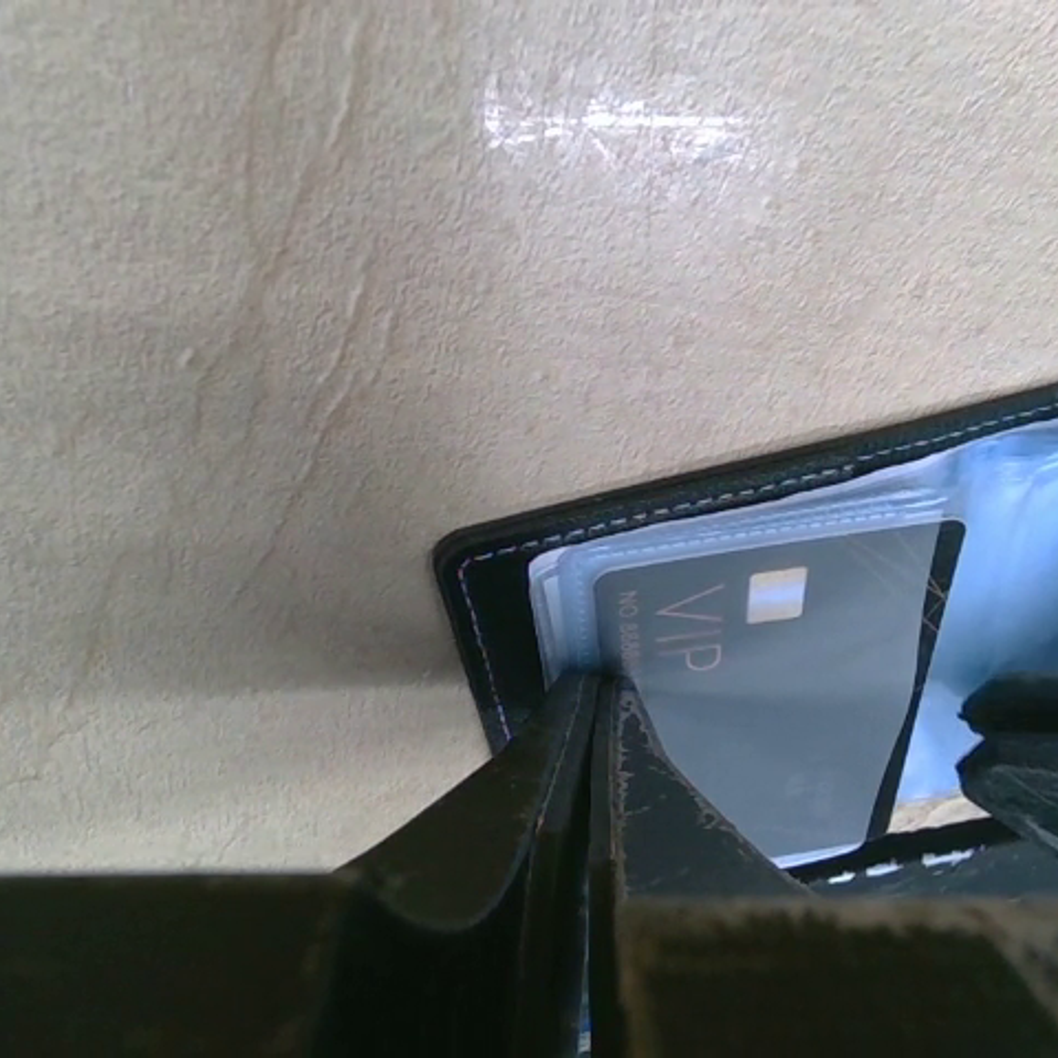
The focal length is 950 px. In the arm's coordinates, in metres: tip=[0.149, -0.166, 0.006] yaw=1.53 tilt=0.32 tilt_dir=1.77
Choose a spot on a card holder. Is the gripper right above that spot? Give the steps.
Card holder: at (486, 552)
Going straight down, the gripper lands at: (587, 666)
Offset right in the image ≈ -0.014 m
Offset up in the image ≈ 0.033 m
Image right, in the arm's axes = (cos(yaw), sin(yaw)) = (cos(1.53), sin(1.53)) = (0.041, 0.999)
Image up, in the arm's axes = (-sin(yaw), cos(yaw)) = (-0.999, 0.041)
Move = offset right × image right + offset up × image up = -0.014 × (0.041, 0.999) + 0.033 × (-0.999, 0.041) = (-0.034, -0.013) m
Goal = tip + move = (0.149, -0.166) + (-0.034, -0.013) = (0.115, -0.179) m
Distance to move = √((-0.034)² + (-0.013)²) = 0.036 m
Lined up (within 0.02 m)? 0.036 ≥ 0.02, so no
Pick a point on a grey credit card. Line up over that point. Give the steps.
Grey credit card: at (772, 638)
Going straight down, the gripper lands at: (587, 666)
Offset right in the image ≈ 0.027 m
Offset up in the image ≈ 0.008 m
Image right, in the arm's axes = (cos(yaw), sin(yaw)) = (cos(1.53), sin(1.53)) = (0.041, 0.999)
Image up, in the arm's axes = (-sin(yaw), cos(yaw)) = (-0.999, 0.041)
Move = offset right × image right + offset up × image up = 0.027 × (0.041, 0.999) + 0.008 × (-0.999, 0.041) = (-0.007, 0.027) m
Goal = tip + move = (0.149, -0.166) + (-0.007, 0.027) = (0.142, -0.139) m
Distance to move = √((-0.007)² + 0.027²) = 0.028 m
Lined up already (within 0.02 m)? 0.028 ≥ 0.02, so no
